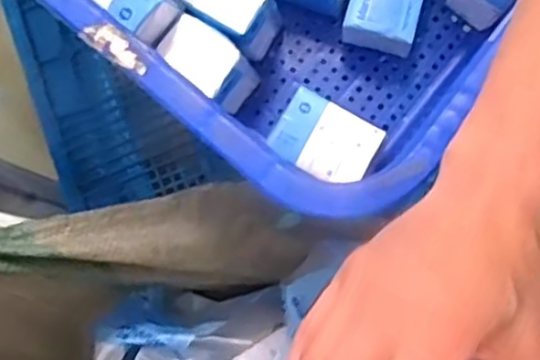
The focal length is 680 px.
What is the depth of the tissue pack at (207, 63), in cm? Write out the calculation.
Edges: (170, 29), (251, 95)
Physical size: about 12.2 cm
Size in the image = sqrt((251 - 170)^2 + (95 - 29)^2) = 104 px
Depth = focal length * physical size / size in the image = 680 * 12.2 / 104 = 79.8 cm
